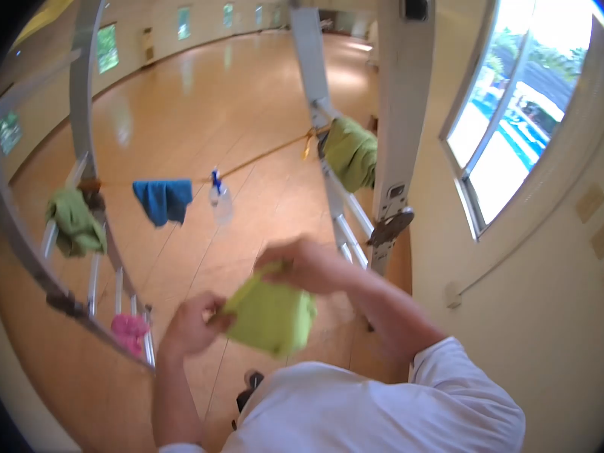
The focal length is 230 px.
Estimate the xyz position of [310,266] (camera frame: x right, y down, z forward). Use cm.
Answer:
(1.0, 5.2, 29.6)

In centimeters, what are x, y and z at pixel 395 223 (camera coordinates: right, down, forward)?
(19.9, -0.8, 46.9)

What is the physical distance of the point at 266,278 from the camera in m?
0.322

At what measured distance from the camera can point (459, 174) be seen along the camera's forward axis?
4.032 feet

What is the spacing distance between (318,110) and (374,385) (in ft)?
1.990

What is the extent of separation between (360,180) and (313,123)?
29.6 centimetres

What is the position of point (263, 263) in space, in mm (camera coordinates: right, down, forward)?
(-53, 50, 314)

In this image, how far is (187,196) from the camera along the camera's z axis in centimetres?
62.6

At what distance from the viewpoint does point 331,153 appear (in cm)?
43.4

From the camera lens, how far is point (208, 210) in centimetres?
194.8

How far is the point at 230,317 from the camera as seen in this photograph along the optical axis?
0.338 meters

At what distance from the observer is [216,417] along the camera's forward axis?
1.078 m

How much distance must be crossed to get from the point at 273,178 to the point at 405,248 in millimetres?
1456

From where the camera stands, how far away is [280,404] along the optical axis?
0.269 m

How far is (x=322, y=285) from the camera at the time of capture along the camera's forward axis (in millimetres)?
303
